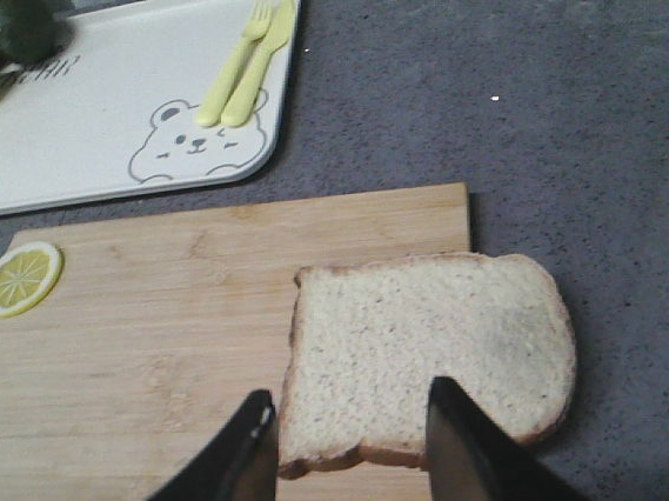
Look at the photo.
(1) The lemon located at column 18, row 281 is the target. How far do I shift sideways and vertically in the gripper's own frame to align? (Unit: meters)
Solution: Left: 0.22 m, then down: 0.07 m
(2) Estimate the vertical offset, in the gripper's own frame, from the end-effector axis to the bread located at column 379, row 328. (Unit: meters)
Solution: Down: 0.06 m
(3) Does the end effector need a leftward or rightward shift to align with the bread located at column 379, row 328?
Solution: Right
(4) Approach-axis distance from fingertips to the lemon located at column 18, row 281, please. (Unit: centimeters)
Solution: 26 cm
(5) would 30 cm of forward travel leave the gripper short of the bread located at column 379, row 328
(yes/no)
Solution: No
